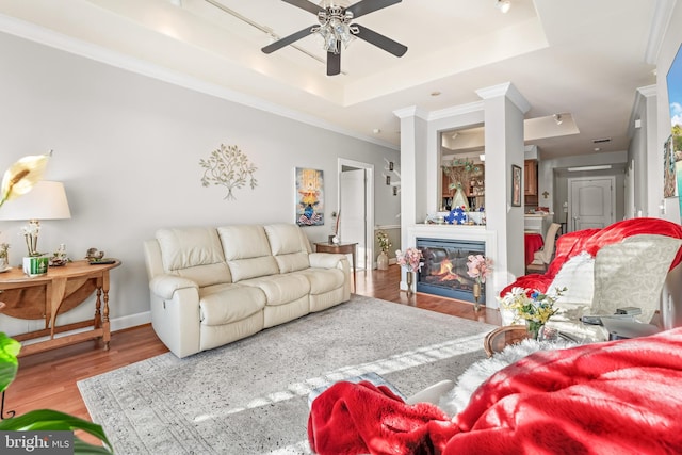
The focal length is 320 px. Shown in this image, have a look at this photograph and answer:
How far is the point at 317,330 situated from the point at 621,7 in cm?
353

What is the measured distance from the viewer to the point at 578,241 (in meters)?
2.76

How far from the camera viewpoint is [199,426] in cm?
171

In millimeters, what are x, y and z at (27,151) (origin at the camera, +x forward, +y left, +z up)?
(2635, 2564, 618)

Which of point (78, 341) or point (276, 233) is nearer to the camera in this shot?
point (78, 341)

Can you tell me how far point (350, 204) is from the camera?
6.43 metres

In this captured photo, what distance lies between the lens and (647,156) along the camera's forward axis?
3730mm

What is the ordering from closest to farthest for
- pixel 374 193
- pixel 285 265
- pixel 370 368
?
pixel 370 368
pixel 285 265
pixel 374 193

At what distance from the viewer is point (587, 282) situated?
240 centimetres

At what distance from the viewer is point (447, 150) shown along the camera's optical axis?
7.16 metres

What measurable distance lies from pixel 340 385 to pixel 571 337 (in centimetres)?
155

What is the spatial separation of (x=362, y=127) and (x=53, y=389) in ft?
16.2

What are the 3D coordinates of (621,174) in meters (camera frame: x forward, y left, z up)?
(8.17, -7.12, 1.35)

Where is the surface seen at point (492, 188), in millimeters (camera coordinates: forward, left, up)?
(3912, -1842, 478)

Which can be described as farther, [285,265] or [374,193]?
[374,193]

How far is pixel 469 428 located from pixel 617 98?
5.25m

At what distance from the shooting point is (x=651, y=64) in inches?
124

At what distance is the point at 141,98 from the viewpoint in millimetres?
3258

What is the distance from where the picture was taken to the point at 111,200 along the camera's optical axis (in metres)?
3.09

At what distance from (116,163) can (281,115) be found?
219 cm

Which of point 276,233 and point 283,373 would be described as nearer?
point 283,373

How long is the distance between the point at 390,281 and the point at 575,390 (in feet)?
16.0

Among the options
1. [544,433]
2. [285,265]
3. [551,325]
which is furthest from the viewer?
[285,265]
